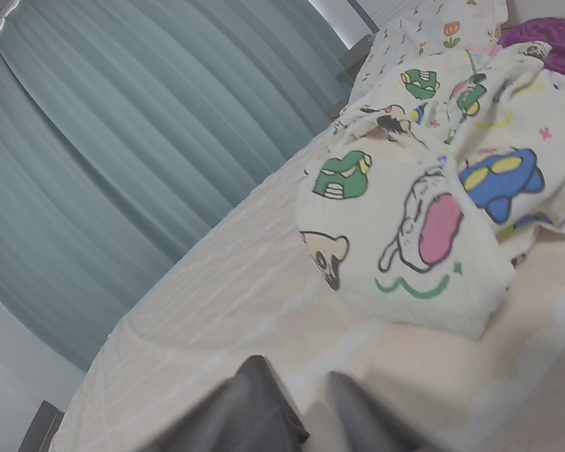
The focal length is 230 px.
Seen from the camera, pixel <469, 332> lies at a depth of 7 centimetres.
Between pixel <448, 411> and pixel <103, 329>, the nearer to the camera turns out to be pixel <448, 411>.
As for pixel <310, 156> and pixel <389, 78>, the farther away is pixel <310, 156>.
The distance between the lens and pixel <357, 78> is 81 centimetres.
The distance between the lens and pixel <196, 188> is 126 centimetres.
